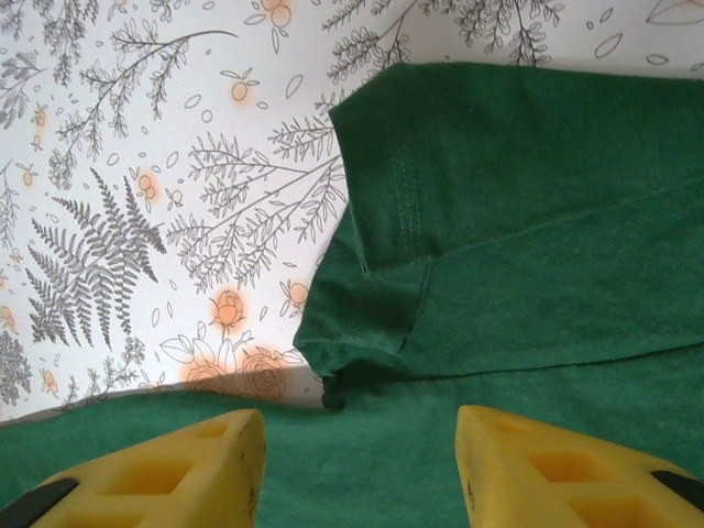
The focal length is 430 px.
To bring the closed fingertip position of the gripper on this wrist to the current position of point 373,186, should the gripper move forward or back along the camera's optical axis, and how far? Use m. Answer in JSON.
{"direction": "forward", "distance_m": 0.043}

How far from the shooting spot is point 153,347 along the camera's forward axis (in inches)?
9.95

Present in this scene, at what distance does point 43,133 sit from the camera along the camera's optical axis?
0.26m

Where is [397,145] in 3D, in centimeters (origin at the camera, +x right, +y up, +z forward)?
(1.3, 3.8, 13.7)

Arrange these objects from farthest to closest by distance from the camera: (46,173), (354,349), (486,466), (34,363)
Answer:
1. (34,363)
2. (46,173)
3. (354,349)
4. (486,466)

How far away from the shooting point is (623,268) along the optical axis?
0.472 ft

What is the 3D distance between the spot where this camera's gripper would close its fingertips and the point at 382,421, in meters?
0.10

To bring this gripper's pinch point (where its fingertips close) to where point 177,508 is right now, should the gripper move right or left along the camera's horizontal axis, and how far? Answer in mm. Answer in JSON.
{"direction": "left", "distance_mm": 25}

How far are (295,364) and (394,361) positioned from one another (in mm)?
55

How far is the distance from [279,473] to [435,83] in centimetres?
20.0

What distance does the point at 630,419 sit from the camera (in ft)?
0.49

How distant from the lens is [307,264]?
199 millimetres

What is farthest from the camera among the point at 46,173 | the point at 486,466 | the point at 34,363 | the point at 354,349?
the point at 34,363

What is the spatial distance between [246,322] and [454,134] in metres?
0.14

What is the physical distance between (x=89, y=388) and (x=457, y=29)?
305mm

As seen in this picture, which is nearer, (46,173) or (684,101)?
(684,101)

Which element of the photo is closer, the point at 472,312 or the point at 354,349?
the point at 472,312

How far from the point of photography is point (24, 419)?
1.076 feet

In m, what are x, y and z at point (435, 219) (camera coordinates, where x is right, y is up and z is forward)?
(0.027, 0.015, 0.146)

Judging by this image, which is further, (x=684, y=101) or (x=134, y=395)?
(x=134, y=395)

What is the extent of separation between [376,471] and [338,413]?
4.0 centimetres

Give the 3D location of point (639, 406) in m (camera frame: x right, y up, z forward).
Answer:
(0.100, -0.050, 0.149)

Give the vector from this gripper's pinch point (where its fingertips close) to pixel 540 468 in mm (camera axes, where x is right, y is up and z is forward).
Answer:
(30, 2, -22)

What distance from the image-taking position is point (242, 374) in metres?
0.23

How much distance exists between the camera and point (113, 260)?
25.4 cm

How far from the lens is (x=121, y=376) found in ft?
0.89

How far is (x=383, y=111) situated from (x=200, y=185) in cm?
11.8
